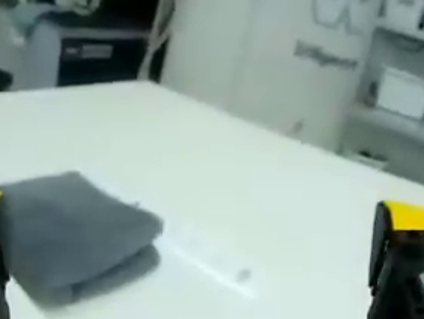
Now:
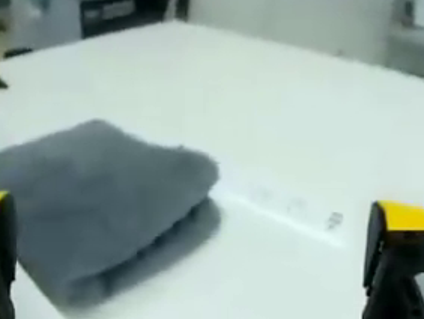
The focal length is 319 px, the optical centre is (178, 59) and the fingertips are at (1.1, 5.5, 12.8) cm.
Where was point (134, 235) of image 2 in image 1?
[98, 261]
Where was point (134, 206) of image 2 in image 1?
[98, 241]
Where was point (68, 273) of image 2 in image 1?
[49, 281]
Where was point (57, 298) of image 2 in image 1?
[40, 298]
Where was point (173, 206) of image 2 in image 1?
[127, 245]
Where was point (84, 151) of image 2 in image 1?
[62, 195]
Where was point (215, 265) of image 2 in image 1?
[151, 292]
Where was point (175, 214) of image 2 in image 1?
[127, 251]
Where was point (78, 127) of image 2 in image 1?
[57, 175]
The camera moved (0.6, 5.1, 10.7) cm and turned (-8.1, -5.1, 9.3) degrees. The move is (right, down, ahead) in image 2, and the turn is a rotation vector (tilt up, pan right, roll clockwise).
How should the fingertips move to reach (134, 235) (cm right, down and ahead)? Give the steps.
In image 1: (98, 261)
Lens distortion: too large to triangulate
Depth ≈ 22.4 cm
Right of the camera ≈ -3.5 cm
Down from the camera ≈ 13.9 cm
Offset = (right, down, depth) − fingertips = (-3.5, 13.9, 22.4) − (1.1, 5.5, 12.8) = (-4.6, 8.4, 9.6) cm
Between the fingers? no
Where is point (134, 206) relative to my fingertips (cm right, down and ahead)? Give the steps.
In image 1: (98, 241)
Lens distortion: too large to triangulate
Depth ≈ 25.3 cm
Right of the camera ≈ -3.8 cm
Down from the camera ≈ 12.7 cm
Offset = (right, down, depth) − fingertips = (-3.8, 12.7, 25.3) − (1.1, 5.5, 12.8) = (-4.9, 7.2, 12.5) cm
Between the fingers? no
